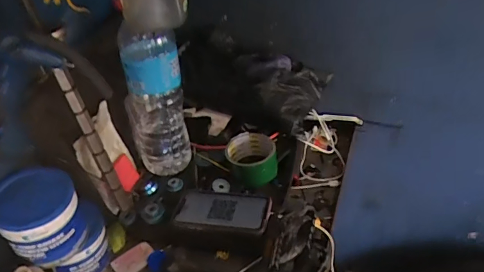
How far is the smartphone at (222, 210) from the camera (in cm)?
69.1
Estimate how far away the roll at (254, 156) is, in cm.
75.0
